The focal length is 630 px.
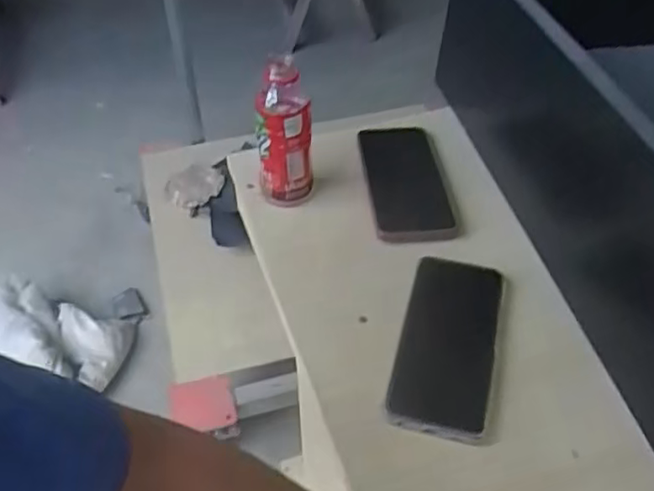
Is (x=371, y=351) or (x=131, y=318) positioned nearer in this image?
(x=371, y=351)

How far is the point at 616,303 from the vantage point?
69.6 cm

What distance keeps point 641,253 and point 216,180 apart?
1.076 metres

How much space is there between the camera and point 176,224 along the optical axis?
1502 millimetres

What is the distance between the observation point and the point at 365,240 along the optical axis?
0.585 m

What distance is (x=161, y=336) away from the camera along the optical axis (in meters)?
1.570

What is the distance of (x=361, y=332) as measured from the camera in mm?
522

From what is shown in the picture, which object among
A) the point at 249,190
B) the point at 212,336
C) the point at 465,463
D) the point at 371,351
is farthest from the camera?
the point at 212,336

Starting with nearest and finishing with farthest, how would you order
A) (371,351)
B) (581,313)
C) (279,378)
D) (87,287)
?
(371,351) < (581,313) < (279,378) < (87,287)

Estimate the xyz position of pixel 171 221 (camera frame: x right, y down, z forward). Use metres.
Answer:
(-0.372, -0.057, 1.512)

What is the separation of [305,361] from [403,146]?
1.092ft

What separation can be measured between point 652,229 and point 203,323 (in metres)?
1.081

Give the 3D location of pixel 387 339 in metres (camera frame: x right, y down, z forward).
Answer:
(0.050, 0.077, 0.515)

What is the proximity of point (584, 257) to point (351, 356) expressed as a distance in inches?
13.22

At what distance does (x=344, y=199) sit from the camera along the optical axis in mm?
639

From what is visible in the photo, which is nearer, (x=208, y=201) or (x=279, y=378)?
(x=279, y=378)

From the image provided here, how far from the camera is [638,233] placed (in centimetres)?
66.2

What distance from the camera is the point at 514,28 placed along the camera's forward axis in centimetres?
88.9

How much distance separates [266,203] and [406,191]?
0.821 feet

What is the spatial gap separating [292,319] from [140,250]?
1.133m

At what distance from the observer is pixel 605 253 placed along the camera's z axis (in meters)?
0.683

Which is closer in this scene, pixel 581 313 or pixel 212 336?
pixel 581 313

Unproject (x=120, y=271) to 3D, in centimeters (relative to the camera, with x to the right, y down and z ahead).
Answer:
(-53.3, 6.6, 162.8)
